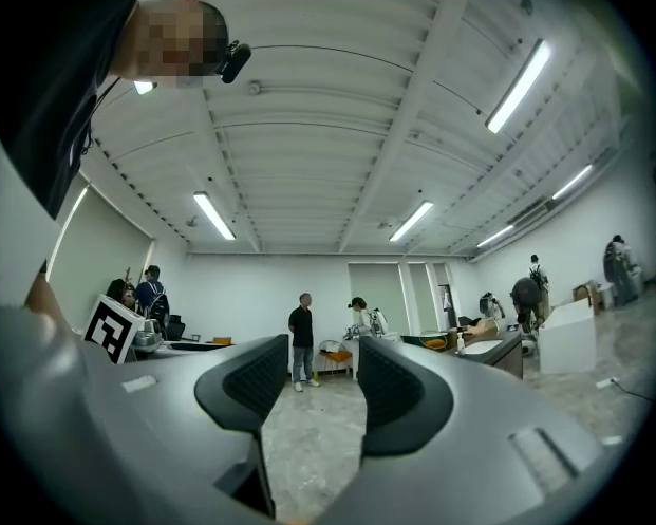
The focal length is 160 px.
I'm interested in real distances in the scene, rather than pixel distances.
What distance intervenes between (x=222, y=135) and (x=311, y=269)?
3.00m

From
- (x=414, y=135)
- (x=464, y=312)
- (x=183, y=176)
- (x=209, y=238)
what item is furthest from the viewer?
(x=464, y=312)

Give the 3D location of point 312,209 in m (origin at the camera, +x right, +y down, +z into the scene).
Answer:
(-0.260, -0.877, 2.559)

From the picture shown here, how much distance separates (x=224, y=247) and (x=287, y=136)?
2.99m

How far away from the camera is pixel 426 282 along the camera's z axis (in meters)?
4.24

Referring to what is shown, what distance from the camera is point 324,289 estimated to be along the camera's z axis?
3.60 m

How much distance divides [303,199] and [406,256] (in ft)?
11.06

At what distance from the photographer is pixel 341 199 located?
2.37 metres

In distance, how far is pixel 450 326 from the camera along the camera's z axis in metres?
3.98

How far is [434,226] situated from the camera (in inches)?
120.31

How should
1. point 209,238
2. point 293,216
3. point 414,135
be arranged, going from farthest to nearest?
1. point 209,238
2. point 293,216
3. point 414,135

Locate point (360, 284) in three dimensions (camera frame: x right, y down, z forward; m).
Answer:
(0.806, 0.546, 3.875)

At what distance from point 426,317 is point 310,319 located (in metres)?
3.28

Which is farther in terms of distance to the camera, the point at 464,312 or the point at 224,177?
the point at 464,312

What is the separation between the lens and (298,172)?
1843 millimetres

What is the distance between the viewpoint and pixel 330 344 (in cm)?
293.8

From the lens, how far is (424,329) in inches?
147.81

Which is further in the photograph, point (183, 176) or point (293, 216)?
point (293, 216)

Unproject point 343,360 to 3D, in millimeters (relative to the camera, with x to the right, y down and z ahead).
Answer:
(288, 1735, 2569)

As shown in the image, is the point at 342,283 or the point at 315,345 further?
the point at 342,283

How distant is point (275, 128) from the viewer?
4.156 feet

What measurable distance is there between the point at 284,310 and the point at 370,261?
95.36 inches

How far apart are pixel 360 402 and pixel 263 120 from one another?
3.41m
